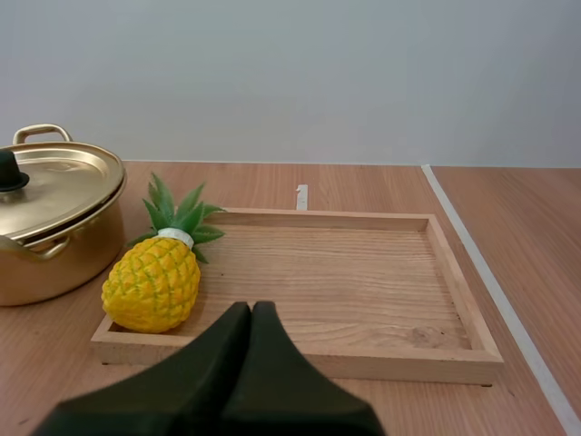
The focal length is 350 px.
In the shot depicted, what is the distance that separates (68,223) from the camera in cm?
25.2

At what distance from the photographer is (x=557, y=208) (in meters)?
0.392

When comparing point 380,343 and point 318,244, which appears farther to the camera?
point 318,244

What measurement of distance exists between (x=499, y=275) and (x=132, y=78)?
0.455 meters

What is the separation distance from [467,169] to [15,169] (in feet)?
1.616

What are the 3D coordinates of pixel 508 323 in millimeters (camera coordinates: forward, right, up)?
(265, 164, -78)

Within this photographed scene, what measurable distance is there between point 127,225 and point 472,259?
34.5 centimetres

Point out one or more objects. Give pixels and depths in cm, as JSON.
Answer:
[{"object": "wooden tray", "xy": [362, 281], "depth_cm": 29.1}, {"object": "yellow toy pineapple", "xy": [154, 277], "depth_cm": 21.9}, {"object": "gold pot", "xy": [50, 228], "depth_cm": 24.2}]

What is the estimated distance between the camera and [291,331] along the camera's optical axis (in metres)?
0.252

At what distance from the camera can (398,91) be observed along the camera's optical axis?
421 millimetres

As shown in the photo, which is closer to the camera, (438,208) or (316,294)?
(316,294)

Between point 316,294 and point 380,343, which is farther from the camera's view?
point 316,294

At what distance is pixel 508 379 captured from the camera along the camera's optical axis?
22.9 centimetres

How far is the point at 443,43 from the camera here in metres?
0.388

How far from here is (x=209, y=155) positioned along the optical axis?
1.593 ft

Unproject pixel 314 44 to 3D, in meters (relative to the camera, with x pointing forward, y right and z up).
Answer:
(0.395, 0.025, 0.199)

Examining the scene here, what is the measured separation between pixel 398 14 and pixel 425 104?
109 mm

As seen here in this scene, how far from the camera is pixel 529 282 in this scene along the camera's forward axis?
0.300 meters
